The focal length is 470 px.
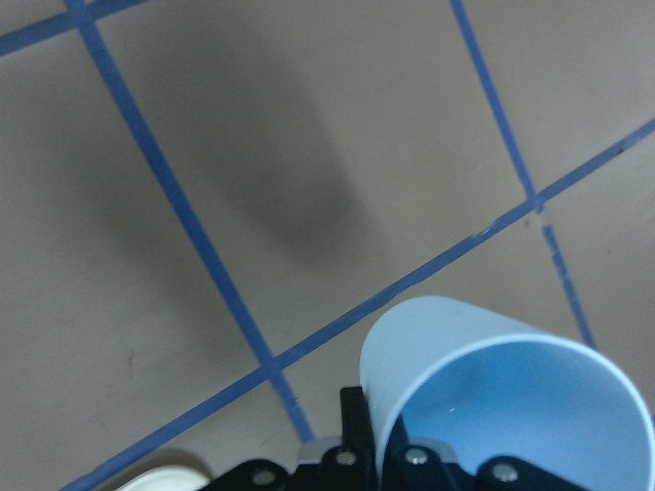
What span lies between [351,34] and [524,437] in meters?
0.269

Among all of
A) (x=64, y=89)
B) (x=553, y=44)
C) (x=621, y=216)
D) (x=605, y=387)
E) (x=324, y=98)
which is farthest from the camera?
(x=621, y=216)

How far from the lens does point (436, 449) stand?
0.123 metres

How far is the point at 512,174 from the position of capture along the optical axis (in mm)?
372

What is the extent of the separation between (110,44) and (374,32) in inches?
6.70

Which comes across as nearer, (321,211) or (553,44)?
(321,211)

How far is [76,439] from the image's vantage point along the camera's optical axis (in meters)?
0.276

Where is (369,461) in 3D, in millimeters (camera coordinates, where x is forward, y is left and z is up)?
(114, -10, -52)

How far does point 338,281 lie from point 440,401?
137 mm

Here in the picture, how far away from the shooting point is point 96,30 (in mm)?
273

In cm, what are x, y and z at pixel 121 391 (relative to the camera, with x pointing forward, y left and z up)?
(28.3, 12.5, -8.6)

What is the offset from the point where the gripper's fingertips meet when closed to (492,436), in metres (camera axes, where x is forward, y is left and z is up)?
(0.022, -0.050, -0.015)

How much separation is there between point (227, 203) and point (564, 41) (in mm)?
302

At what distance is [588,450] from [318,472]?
9.3cm

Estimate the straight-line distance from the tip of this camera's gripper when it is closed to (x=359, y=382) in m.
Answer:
0.179

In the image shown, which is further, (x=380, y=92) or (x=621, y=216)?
(x=621, y=216)

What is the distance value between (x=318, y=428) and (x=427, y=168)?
20.0 centimetres

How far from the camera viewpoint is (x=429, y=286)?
0.351 m

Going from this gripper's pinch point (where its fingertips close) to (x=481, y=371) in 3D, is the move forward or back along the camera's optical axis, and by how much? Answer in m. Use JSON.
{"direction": "forward", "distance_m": 0.038}

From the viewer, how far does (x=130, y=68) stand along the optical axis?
0.279 m

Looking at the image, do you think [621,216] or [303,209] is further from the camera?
[621,216]

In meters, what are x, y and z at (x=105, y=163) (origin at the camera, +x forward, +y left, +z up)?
(0.277, 0.131, 0.049)

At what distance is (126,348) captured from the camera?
284 millimetres

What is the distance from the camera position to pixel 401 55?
33.7cm

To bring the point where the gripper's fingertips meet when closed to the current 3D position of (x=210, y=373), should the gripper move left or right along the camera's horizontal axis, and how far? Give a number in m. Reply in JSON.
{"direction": "left", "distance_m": 0.088}

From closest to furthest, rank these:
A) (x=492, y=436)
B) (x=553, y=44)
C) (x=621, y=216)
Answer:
(x=492, y=436), (x=553, y=44), (x=621, y=216)

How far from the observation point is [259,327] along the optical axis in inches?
12.20
